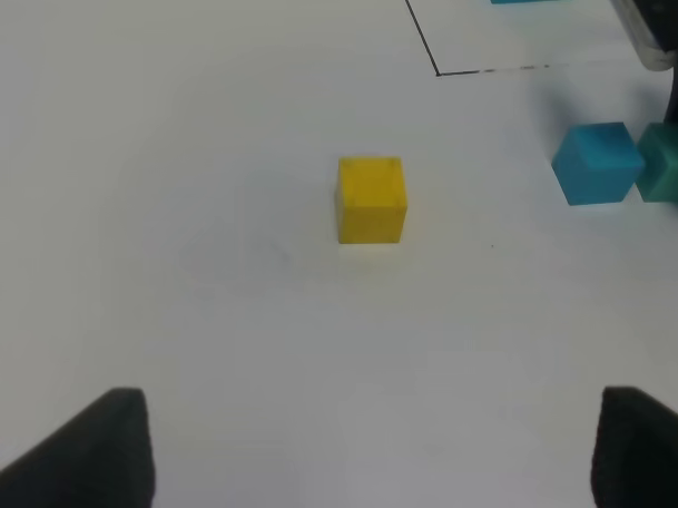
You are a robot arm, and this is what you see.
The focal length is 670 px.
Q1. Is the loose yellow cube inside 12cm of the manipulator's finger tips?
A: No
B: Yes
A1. A

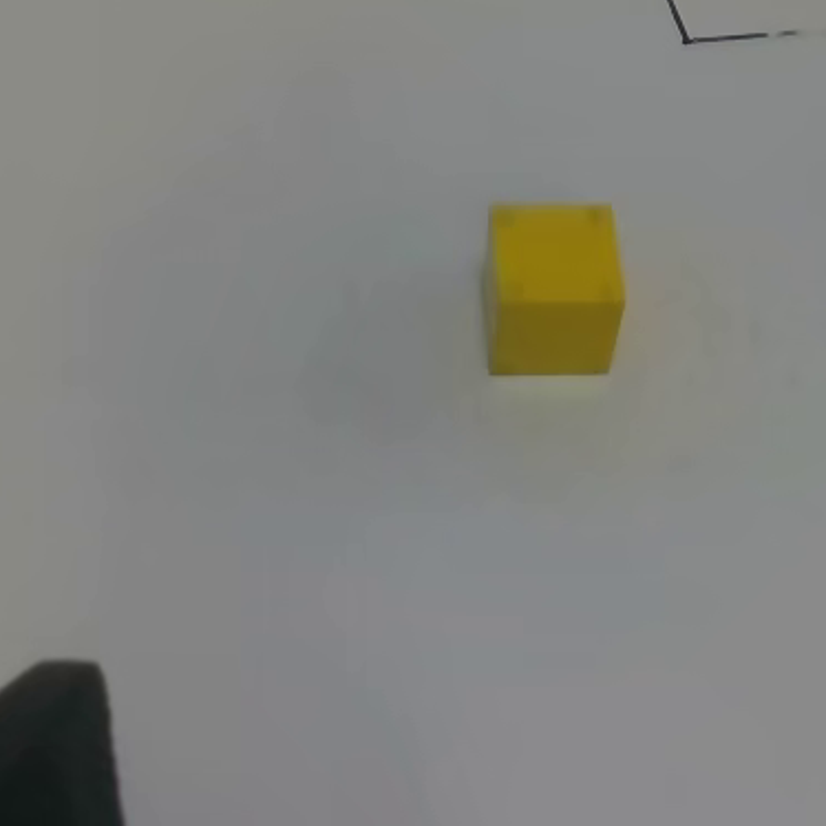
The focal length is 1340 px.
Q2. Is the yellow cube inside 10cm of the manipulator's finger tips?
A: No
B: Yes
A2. A

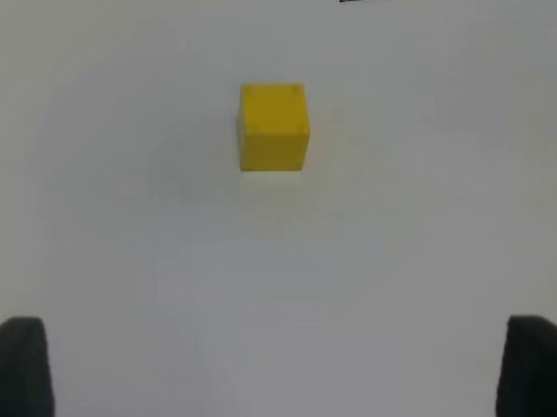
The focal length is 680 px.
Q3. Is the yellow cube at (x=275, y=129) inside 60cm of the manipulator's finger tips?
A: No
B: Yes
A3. B

